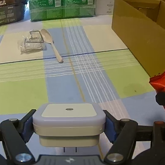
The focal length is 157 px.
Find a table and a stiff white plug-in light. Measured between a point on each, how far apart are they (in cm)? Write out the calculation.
Table: pixel (10, 88), depth: about 33.2 cm
Stiff white plug-in light: pixel (68, 123), depth: about 11.4 cm
Gap in the image plane: about 13.3 cm
Depth gap = 33.2 - 11.4 = 21.8 cm
Straight-line distance = sqrt(gap in the image plane^2 + depth gap^2) = sqrt(13.3^2 + 21.8^2) = 25.5 cm
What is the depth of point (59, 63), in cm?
39.6
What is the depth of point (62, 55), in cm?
42.5
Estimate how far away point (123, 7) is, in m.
0.42
